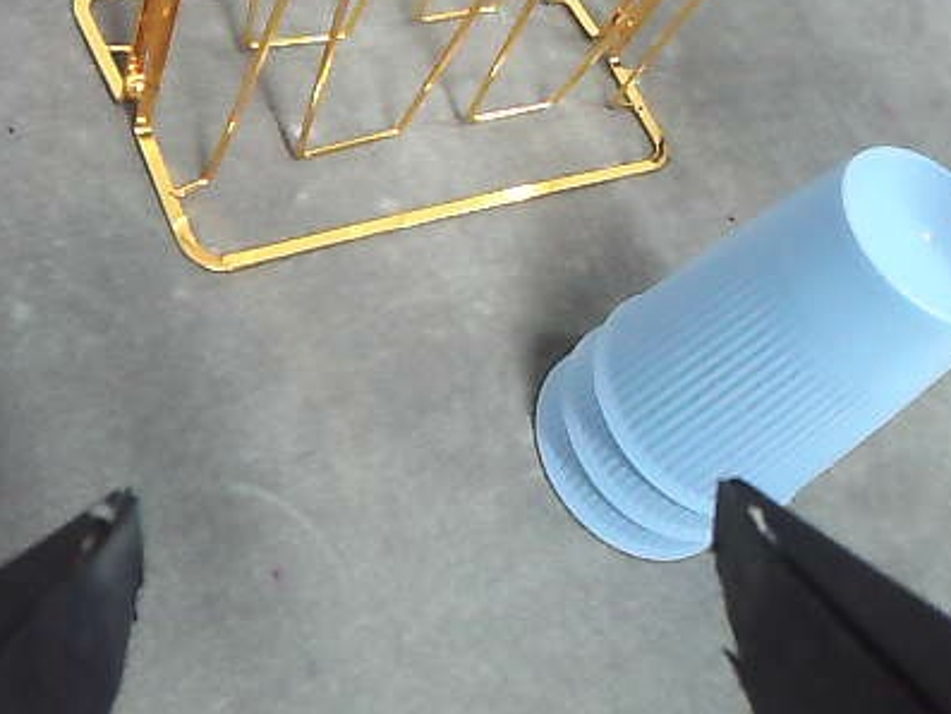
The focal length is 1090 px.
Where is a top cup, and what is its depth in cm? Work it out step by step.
Location: (844, 317)
Endpoints: (740, 228), (873, 430)
Span in the image = √((873 − 740)² + (430 − 228)²) = 242 px
Real span ≈ 6.7 cm
Distance = focal length × real span ÷ span in the image = 1090 × 6.7 ÷ 242 = 30.2 cm
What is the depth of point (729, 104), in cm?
53.1
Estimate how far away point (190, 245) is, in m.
0.378
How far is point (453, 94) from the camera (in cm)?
46.5
